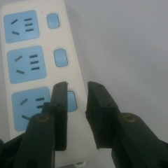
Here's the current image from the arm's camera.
The switch at x=61, y=58 is approximately 12 millimeters in width.
